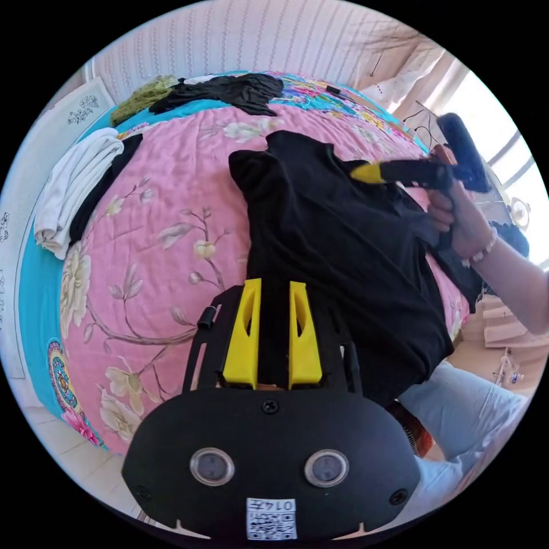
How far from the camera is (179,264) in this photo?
19.4 cm

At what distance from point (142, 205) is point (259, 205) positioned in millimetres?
216

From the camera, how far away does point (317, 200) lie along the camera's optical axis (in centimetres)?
25.4

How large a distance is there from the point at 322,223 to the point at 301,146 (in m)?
0.213

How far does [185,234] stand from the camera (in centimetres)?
20.6

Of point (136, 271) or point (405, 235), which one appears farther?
point (405, 235)

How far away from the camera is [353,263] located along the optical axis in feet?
0.749

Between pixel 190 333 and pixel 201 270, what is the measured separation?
83 millimetres

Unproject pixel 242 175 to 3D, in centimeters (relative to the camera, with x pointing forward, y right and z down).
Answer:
(23.2, -5.8, -17.5)

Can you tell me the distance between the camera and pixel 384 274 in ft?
0.765

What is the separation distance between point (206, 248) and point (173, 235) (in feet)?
0.196

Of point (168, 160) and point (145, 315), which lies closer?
point (145, 315)

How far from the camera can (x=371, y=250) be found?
0.783ft

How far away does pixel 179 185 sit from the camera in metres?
0.226

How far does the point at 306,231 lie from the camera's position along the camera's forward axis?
0.231m

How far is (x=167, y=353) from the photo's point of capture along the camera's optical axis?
0.545 ft

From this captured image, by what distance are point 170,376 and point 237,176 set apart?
0.318 meters

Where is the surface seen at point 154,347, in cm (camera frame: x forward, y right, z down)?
(16.4, -16.2, 8.8)

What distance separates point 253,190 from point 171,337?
24.4 cm

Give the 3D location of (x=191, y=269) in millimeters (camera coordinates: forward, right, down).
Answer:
(195, -114, -15)
